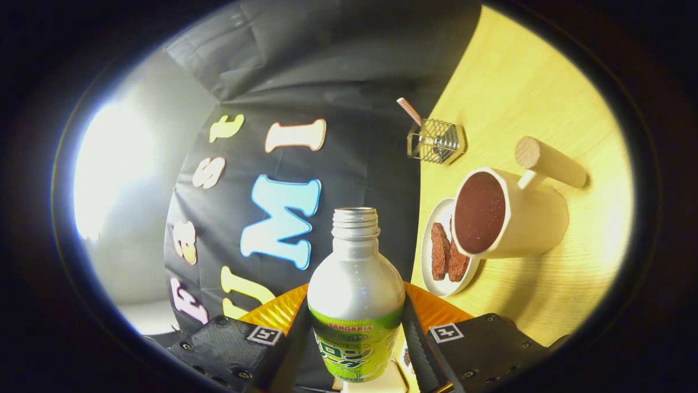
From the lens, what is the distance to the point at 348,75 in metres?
0.70

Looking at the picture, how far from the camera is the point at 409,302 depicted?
99mm

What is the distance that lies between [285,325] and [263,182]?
681mm

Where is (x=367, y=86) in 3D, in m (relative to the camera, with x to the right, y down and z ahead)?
(0.076, -0.579, 0.737)

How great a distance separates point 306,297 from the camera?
0.359 ft

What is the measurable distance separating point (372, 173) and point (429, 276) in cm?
42.8

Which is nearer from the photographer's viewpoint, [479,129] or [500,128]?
[500,128]

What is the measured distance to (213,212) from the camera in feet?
2.16

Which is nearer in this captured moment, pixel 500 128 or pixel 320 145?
pixel 500 128

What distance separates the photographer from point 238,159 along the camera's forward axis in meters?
0.73

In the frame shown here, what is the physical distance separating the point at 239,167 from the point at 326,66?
65.1cm

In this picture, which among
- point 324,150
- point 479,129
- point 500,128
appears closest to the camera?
point 500,128

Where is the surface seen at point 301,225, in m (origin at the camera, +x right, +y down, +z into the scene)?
(-0.159, 0.107, 0.610)

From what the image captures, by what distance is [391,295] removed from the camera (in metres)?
0.09

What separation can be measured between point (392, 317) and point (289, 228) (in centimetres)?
57.0

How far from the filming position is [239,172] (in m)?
0.70

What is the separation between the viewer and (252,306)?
1.741 ft

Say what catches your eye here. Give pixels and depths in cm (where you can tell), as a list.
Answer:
- cup (511, 215)
- silver metal bottle (356, 293): 8.8 cm
- plate (430, 247): 38.9 cm
